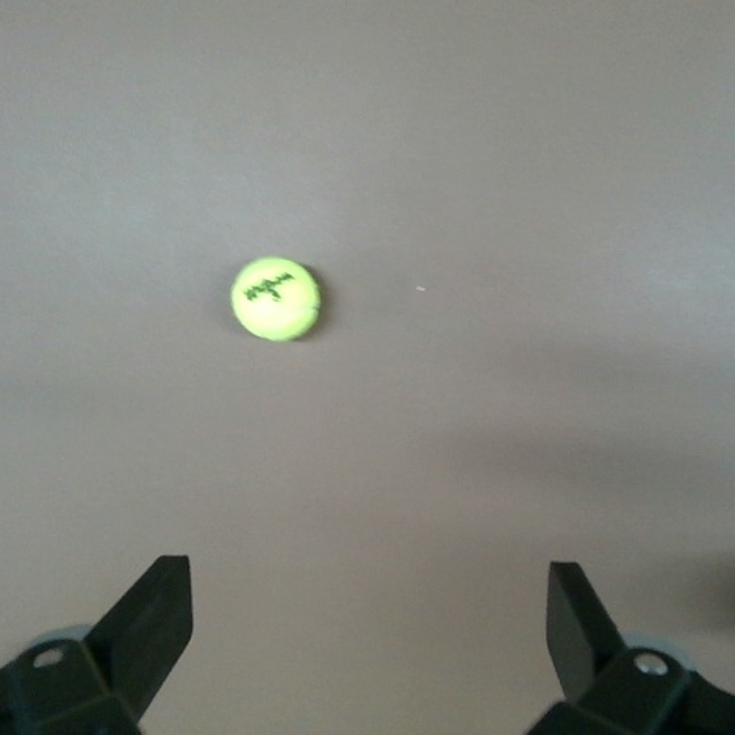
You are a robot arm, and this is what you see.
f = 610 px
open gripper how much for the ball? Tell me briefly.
Approximately 7.0 cm.
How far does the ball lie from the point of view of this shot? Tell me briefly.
Approximately 48.1 cm.
